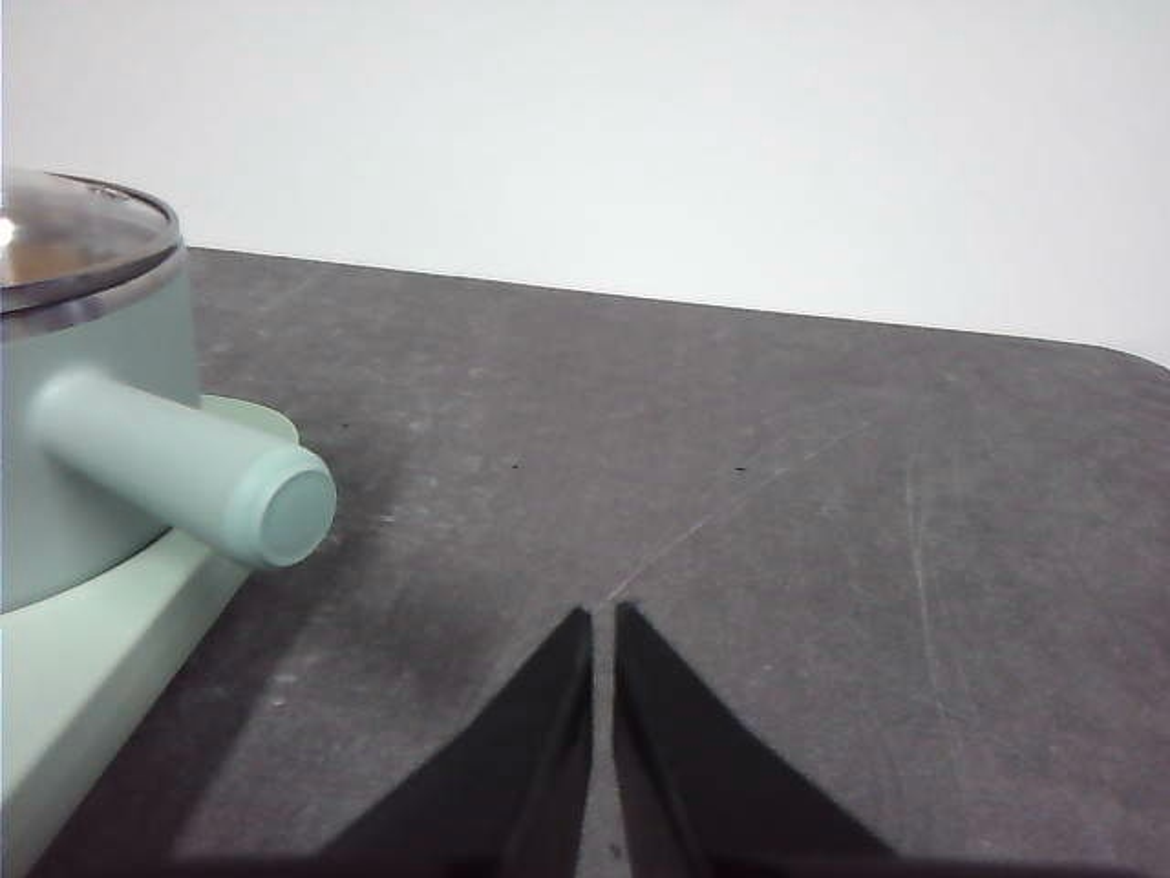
To push the handle off the farther of the photo's left and right edges, which side of it do I poke, left or right?
[A] left [B] right
Answer: [A] left
If the image were mistakenly rotated a full 360 degrees, which side of centre would the handle land on, left or right?
[A] left [B] right
Answer: [A] left
